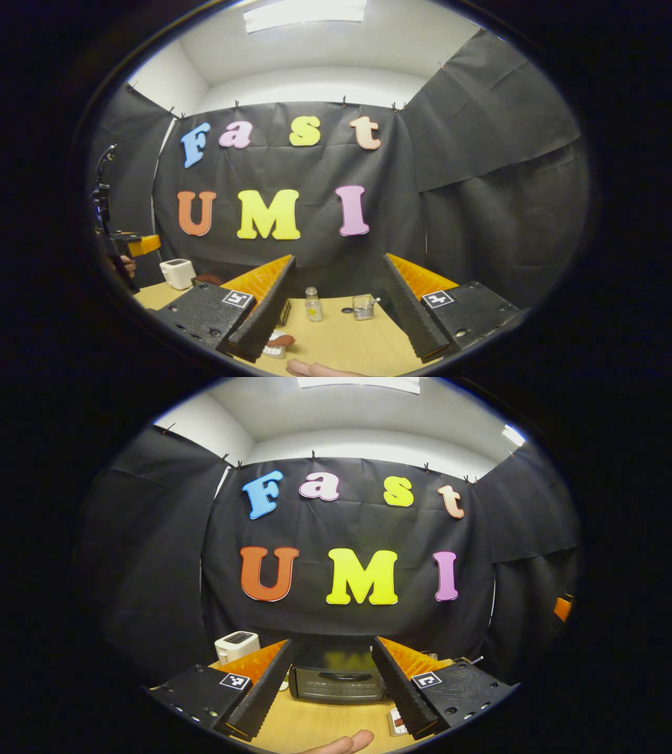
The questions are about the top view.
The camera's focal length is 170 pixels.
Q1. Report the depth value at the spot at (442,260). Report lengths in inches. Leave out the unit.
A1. 27.3

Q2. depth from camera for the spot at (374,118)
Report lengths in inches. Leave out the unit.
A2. 42.7

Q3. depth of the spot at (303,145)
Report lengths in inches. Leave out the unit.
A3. 37.6

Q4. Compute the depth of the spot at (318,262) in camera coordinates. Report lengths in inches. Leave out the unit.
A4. 31.7

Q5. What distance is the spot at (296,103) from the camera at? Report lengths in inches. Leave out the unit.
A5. 40.7

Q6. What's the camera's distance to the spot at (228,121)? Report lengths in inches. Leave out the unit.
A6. 36.3

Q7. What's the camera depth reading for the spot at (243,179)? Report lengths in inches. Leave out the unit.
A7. 33.9

